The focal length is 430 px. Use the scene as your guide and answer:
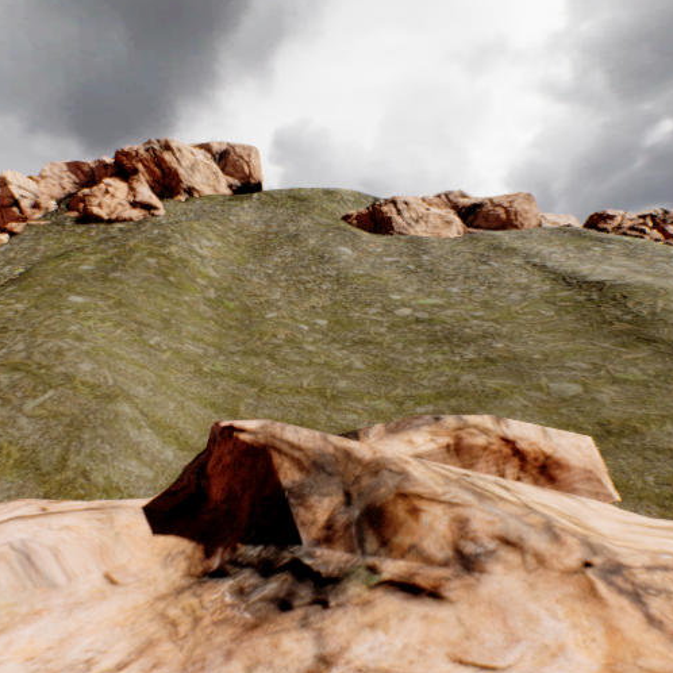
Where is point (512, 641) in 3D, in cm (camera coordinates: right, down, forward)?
(207, 361, 540)

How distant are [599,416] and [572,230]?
41.2m

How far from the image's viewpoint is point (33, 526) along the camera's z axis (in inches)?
304

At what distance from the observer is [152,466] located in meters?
12.3

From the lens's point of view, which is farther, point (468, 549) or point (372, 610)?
point (468, 549)

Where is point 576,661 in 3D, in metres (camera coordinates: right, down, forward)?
(2.59, 3.54, 5.03)

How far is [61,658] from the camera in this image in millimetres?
5820

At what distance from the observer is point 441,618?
232 inches

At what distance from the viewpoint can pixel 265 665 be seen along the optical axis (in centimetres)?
536

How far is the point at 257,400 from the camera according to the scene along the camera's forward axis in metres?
18.1

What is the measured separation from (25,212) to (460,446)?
75916 mm

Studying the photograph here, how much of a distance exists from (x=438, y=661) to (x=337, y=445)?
16.9 feet

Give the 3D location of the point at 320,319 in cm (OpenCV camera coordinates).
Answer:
(-116, -118, 2916)

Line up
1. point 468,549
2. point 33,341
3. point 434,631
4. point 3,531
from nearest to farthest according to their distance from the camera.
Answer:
point 434,631, point 468,549, point 3,531, point 33,341

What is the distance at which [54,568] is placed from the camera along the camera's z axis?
7.31 metres

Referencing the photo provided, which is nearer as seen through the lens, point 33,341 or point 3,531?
point 3,531

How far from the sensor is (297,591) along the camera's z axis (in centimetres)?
670

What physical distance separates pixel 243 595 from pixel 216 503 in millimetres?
3361

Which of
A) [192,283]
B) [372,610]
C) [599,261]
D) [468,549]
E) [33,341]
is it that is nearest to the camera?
[372,610]

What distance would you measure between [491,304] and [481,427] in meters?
19.6

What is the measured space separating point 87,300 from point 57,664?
68.5 ft

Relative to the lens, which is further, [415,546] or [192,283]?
[192,283]

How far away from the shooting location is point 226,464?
10.0m
